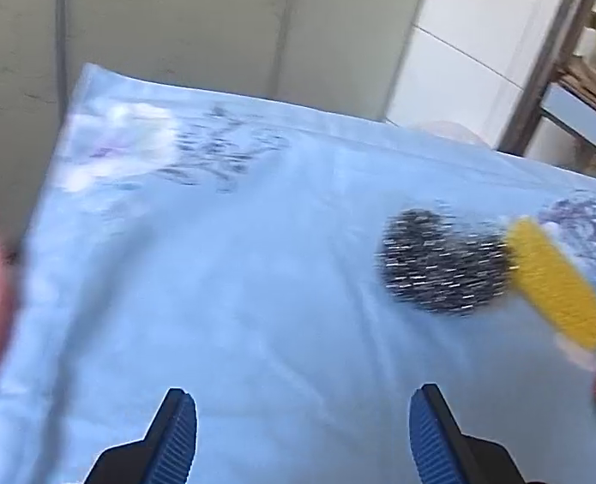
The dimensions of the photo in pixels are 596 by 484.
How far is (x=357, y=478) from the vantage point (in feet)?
0.642

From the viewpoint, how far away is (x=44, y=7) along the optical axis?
0.571 meters

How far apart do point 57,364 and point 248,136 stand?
187 mm

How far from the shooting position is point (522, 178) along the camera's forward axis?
36.9 cm

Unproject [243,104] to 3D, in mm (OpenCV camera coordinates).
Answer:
(-38, -95, 358)

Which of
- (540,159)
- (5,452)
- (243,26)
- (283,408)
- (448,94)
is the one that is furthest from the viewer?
(448,94)

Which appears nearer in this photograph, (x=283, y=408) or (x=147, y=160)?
(x=283, y=408)

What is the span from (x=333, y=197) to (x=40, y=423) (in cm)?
21.0

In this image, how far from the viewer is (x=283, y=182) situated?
1.036 ft

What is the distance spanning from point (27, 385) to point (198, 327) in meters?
0.081

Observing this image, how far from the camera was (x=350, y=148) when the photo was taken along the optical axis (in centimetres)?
34.3

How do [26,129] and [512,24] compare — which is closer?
[26,129]

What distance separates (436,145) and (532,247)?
0.414 ft

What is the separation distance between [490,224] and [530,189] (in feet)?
0.168

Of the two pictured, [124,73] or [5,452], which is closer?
[5,452]

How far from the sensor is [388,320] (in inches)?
10.25

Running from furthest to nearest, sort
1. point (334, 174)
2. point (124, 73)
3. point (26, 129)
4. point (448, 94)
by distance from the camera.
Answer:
point (448, 94), point (124, 73), point (26, 129), point (334, 174)

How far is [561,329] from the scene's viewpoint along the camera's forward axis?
27.7cm

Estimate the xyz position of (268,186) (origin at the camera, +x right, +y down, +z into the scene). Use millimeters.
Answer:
(-17, -33, 311)

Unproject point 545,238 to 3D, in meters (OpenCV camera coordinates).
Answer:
(0.145, -0.003, 0.287)

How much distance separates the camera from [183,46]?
0.764 meters

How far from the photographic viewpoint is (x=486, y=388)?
241 millimetres

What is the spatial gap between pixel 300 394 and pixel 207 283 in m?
0.072
